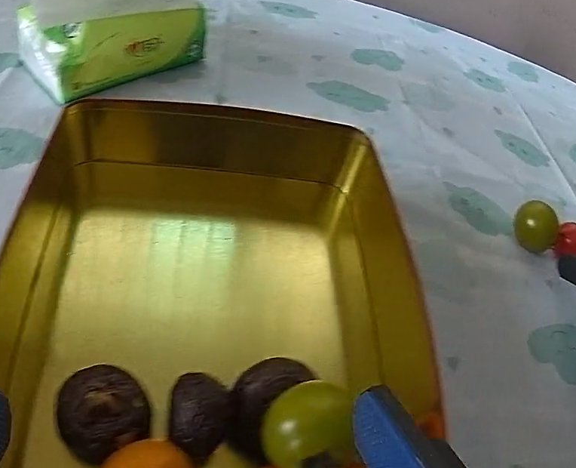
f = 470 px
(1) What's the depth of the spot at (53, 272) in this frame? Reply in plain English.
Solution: The camera is 21.2 centimetres from the spot at (53, 272).
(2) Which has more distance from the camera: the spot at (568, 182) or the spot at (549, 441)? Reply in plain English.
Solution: The spot at (568, 182) is farther.
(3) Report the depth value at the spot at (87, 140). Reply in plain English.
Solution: Its depth is about 24.9 centimetres.
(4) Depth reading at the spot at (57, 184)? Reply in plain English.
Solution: It's 22.4 centimetres away.
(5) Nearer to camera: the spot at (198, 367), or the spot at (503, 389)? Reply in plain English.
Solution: The spot at (198, 367) is closer.
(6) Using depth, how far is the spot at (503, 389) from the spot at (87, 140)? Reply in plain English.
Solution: Looks like 27.9 centimetres.
